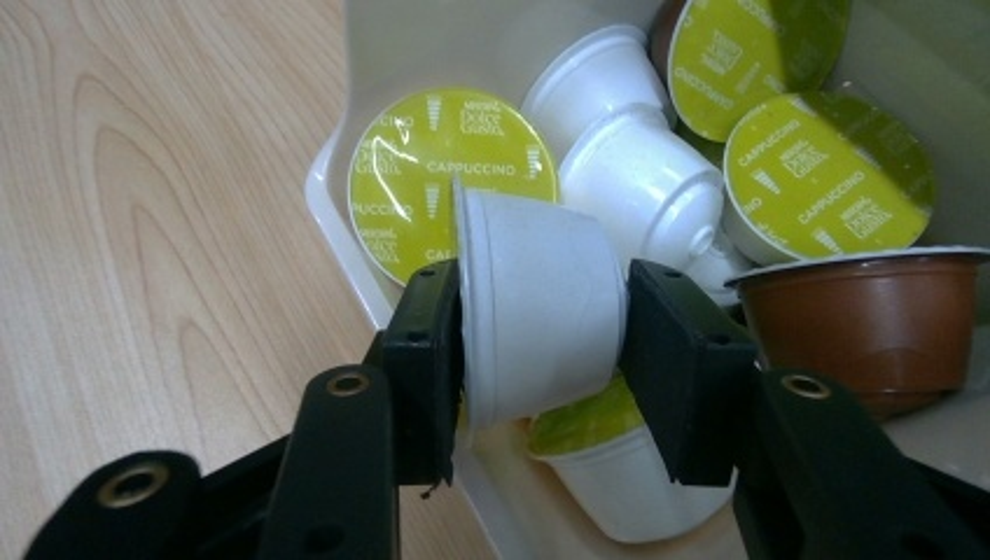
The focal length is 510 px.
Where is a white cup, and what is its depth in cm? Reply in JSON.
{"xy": [540, 274], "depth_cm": 8.9}
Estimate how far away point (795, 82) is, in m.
0.15
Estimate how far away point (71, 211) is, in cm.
17.4
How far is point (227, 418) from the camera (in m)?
0.15
